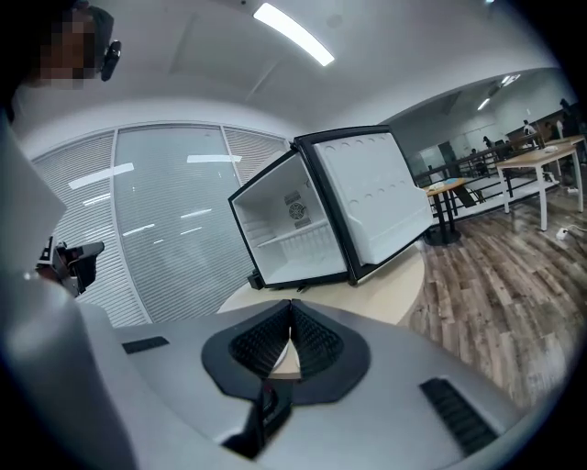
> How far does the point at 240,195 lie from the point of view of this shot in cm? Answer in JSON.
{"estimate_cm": 57.1}
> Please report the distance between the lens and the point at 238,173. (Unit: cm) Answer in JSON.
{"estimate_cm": 132.7}
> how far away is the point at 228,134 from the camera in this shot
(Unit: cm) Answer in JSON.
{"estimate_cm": 138.0}
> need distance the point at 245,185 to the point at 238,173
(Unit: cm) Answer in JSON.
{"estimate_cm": 96.5}
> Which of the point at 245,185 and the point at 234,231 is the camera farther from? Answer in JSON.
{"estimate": "point at 234,231"}
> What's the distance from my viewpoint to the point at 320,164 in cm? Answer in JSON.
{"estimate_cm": 35.8}
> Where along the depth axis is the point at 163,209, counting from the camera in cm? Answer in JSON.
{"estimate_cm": 82.8}
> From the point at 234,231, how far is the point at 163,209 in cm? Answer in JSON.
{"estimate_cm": 60.9}
